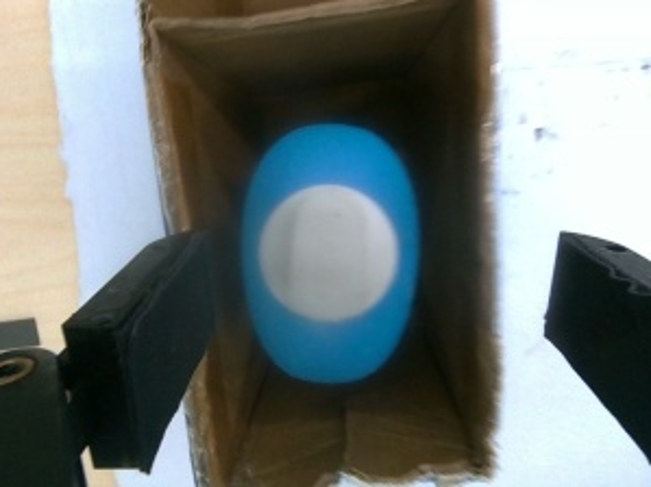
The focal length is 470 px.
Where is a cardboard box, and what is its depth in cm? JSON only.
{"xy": [290, 46], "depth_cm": 16.9}
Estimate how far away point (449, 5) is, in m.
0.147
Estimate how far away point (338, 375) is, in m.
0.137
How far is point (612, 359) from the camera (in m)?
0.081
